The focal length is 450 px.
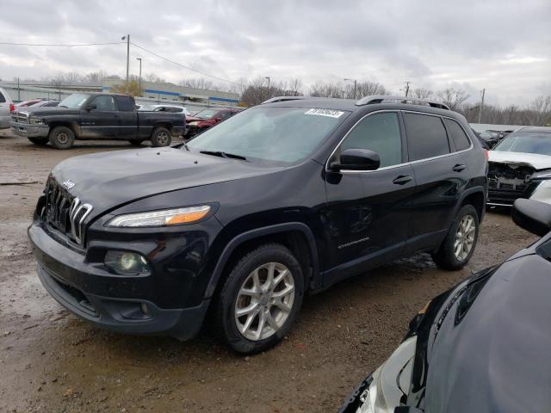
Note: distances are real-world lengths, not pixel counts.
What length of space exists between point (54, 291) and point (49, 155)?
11.6 m

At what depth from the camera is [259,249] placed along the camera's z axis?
298cm

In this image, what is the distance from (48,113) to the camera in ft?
45.3

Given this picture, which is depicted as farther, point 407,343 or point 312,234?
point 312,234

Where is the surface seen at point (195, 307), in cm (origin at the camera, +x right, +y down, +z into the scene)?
(-48, 61, 271)

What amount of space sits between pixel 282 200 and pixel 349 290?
1728mm

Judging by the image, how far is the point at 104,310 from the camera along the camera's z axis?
262cm

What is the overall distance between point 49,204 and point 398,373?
2788 millimetres

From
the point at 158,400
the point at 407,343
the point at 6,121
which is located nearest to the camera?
the point at 407,343

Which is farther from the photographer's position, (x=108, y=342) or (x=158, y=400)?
(x=108, y=342)

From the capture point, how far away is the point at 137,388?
2.71 m

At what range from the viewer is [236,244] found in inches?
110

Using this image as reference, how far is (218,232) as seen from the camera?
271 centimetres

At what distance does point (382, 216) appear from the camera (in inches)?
149

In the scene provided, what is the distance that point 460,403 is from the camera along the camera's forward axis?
4.45ft

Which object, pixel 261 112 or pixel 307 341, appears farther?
pixel 261 112

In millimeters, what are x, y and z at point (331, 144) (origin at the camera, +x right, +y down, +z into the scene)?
(436, -476, 3477)

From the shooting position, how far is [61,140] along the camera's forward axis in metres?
14.3

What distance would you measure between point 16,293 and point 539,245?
3924mm

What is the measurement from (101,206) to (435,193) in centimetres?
310

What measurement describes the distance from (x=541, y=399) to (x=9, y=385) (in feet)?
9.10

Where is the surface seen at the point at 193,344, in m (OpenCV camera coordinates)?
(-0.59, 0.99, 3.23)

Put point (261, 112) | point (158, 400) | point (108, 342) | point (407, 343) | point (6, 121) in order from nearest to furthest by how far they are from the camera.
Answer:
point (407, 343), point (158, 400), point (108, 342), point (261, 112), point (6, 121)
